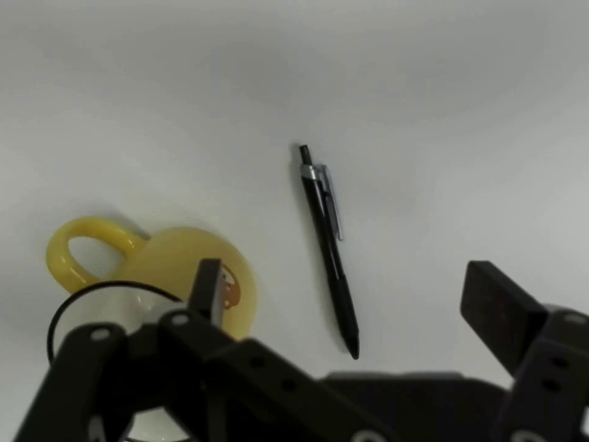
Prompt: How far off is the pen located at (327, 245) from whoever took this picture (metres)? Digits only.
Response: 0.266

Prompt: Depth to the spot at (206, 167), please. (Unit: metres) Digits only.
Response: 0.263

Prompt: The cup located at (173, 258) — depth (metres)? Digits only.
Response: 0.248

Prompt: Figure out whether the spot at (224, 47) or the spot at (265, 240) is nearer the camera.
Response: spot at (224, 47)

